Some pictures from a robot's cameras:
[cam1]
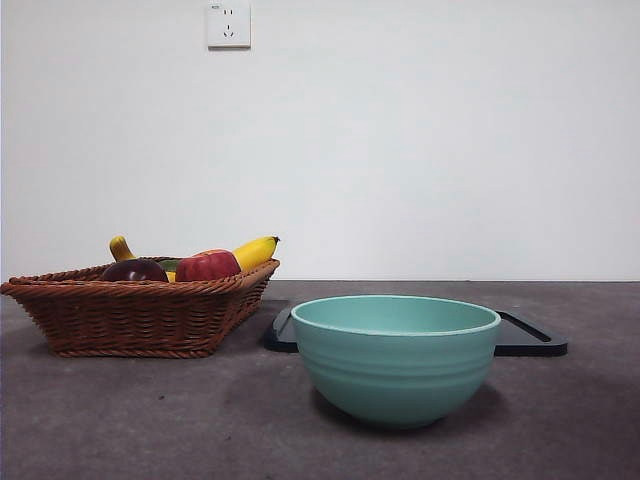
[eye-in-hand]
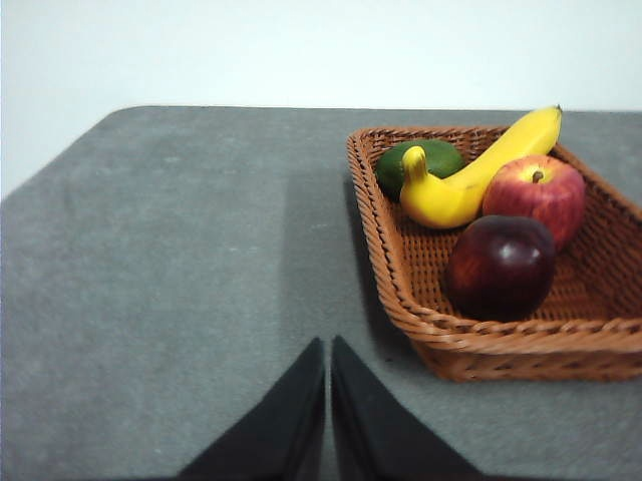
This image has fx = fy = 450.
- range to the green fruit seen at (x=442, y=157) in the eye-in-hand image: 40.3 cm
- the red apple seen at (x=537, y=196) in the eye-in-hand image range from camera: 31.3 cm
